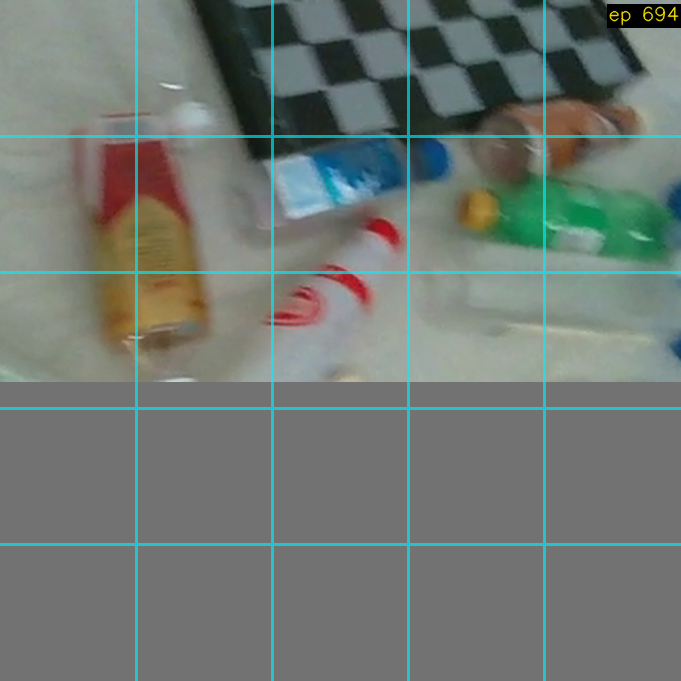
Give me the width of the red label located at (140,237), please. ~6.2 cm
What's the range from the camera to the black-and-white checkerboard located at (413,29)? ~58.3 cm
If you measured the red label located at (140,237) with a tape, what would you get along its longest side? ~14.4 cm
